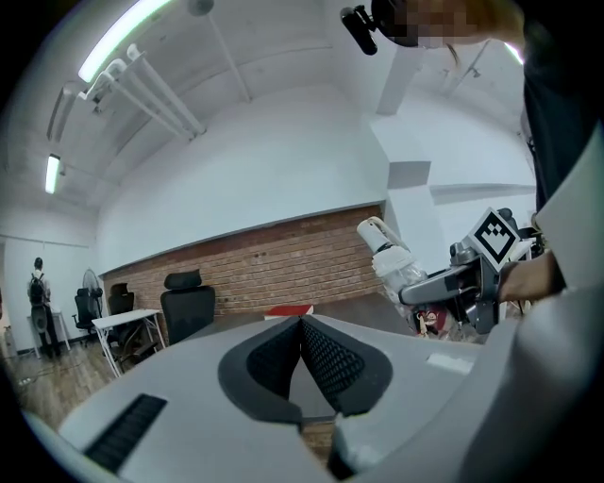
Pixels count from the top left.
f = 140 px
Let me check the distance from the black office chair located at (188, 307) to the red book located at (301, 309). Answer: 1012 mm
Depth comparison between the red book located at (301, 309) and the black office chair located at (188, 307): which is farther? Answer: the black office chair
